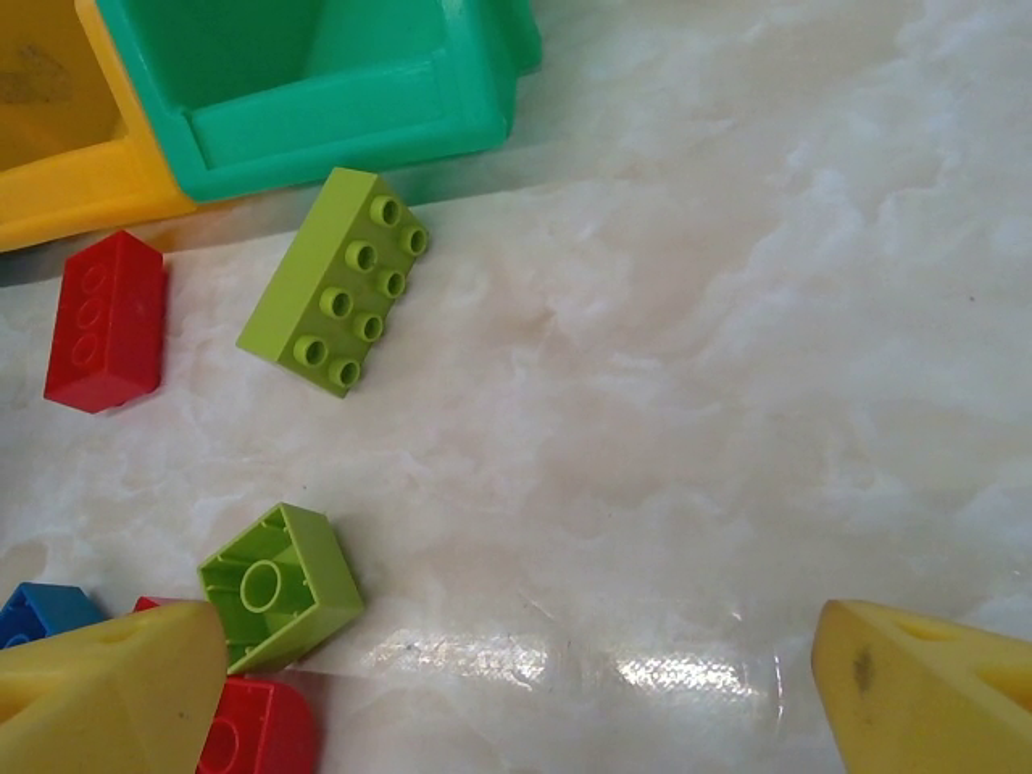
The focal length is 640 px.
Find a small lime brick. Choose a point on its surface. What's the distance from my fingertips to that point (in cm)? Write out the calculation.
Where the fingertips would meet: pixel (520, 633), depth ≈ 9.3 cm
Small lime brick: pixel (282, 586), depth ≈ 16.1 cm
Forward = object depth − fingertip depth = 16.1 − 9.3 = 6.8 cm
Right of the fingertips ≈ -6.0 cm
Down from the fingertips ≈ 1.4 cm
Distance = √(forward² + right² + down²) = √(6.8² + (-6.0)² + 1.4²) = 9.2 cm
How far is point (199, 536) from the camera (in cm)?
20.7
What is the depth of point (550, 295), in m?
0.188
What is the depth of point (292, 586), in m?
0.163
